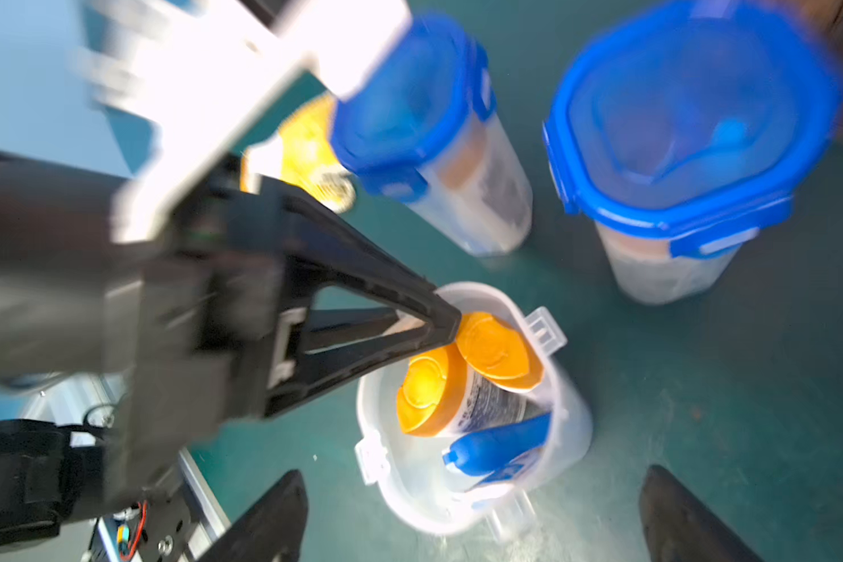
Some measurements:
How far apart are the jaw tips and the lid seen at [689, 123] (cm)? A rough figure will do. around 14 cm
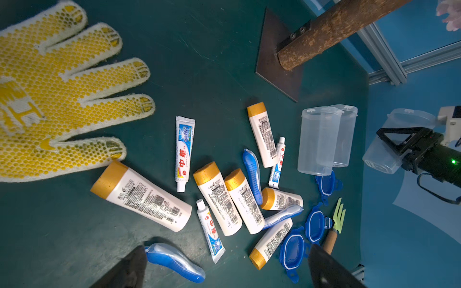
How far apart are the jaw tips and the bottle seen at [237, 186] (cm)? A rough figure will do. around 18 cm
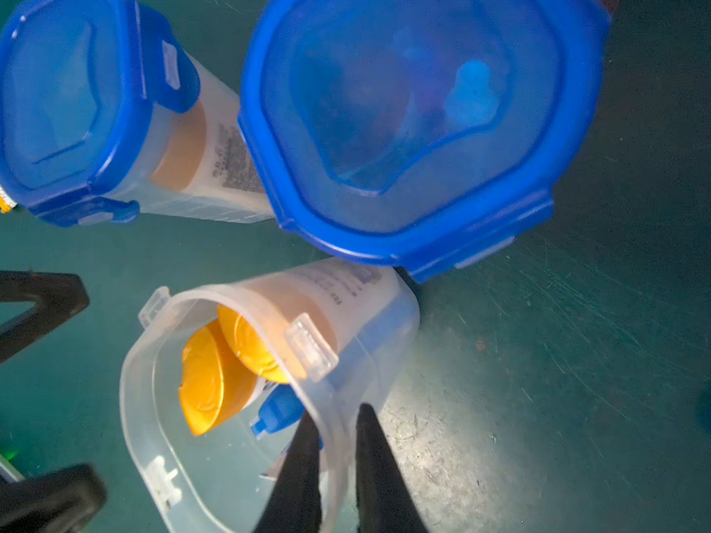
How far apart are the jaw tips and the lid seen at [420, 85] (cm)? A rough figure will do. around 9 cm
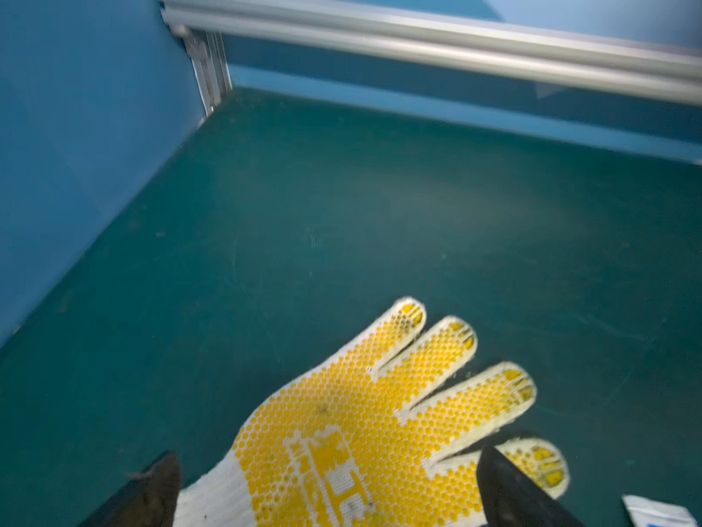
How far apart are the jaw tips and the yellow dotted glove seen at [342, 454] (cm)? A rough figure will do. around 7 cm
